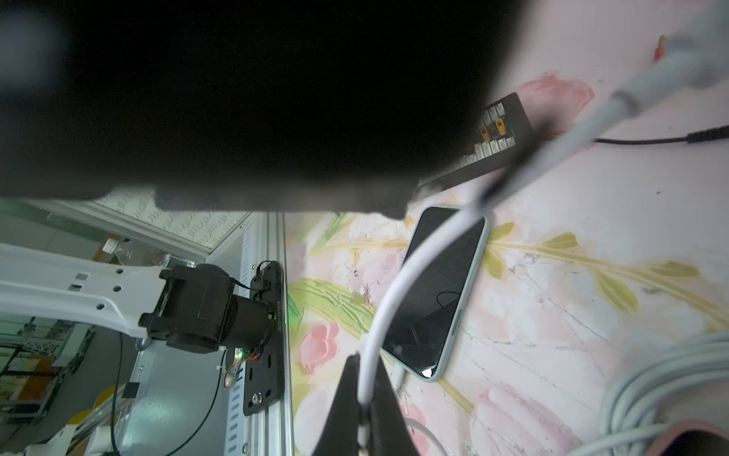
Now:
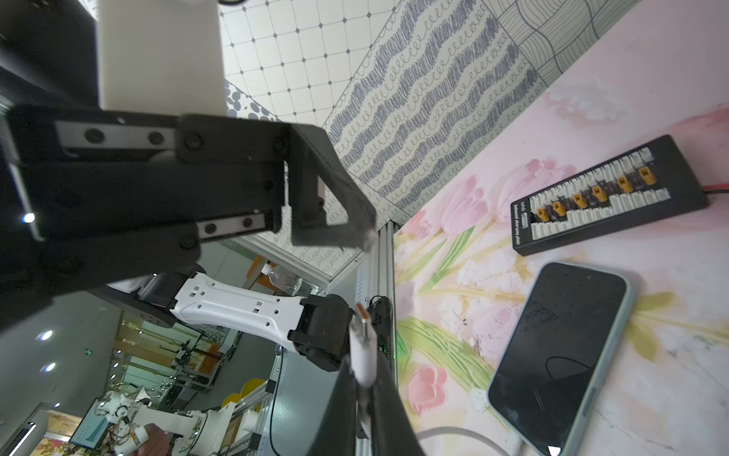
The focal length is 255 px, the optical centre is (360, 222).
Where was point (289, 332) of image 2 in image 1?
[142, 316]
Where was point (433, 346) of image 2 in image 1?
[325, 303]
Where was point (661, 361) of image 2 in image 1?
[505, 277]
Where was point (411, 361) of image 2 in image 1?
[303, 322]
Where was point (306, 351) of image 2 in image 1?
[166, 336]
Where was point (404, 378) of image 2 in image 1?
[296, 340]
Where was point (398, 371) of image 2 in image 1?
[289, 335]
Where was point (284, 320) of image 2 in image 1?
[133, 302]
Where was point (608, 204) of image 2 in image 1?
[473, 152]
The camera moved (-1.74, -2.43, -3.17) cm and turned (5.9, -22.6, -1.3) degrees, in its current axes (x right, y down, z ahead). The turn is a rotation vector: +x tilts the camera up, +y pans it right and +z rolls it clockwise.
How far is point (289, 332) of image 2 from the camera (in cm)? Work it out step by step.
Same point in image 1: (142, 316)
Lens distortion: small, but non-square pixels can throw off triangulation
Estimated depth ≈ 36.7 cm
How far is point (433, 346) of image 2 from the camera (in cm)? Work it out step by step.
Same point in image 1: (325, 303)
Lens distortion: small, but non-square pixels can throw off triangulation
Estimated depth ≈ 34.9 cm
